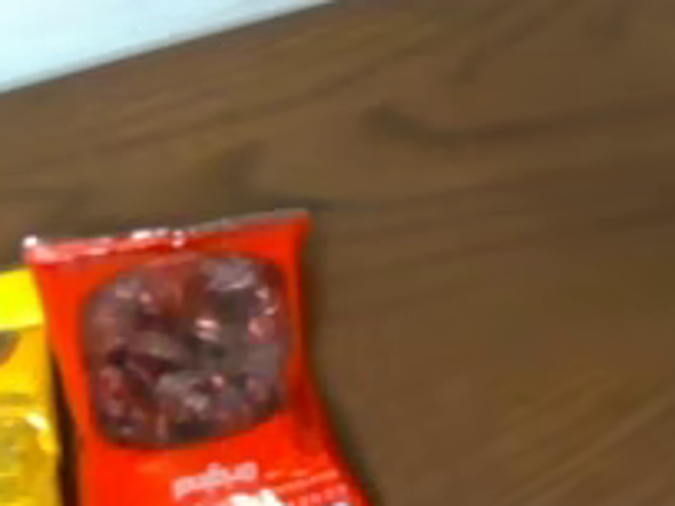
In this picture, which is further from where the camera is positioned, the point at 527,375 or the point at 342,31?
the point at 342,31

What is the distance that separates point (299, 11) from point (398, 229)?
0.415 ft

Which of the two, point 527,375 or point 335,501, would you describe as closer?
point 335,501

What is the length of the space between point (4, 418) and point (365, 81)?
8.35 inches

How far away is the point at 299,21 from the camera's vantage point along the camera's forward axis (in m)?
0.517

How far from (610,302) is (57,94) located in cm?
26.8

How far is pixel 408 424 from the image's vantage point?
1.383 feet

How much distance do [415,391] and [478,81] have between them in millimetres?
151

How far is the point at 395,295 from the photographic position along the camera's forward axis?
447mm

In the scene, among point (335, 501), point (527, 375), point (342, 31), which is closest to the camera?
point (335, 501)

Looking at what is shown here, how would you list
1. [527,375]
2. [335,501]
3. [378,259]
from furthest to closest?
1. [378,259]
2. [527,375]
3. [335,501]

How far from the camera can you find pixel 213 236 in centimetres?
43.6

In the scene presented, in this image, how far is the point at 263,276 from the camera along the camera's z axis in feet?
1.396

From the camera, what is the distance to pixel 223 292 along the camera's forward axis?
423mm

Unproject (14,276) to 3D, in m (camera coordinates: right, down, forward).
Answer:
(-0.126, 0.010, 0.449)

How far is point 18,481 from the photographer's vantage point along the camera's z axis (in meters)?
0.405

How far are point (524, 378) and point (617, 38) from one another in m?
0.174

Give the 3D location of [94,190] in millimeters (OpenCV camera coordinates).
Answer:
(-104, -27, 489)

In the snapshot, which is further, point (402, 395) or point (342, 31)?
point (342, 31)

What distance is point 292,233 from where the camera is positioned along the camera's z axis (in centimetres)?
43.5

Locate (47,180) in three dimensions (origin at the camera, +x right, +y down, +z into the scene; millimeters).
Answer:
(-124, -31, 494)

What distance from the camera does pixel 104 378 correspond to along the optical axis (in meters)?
0.410

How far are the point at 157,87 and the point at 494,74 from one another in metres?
0.154
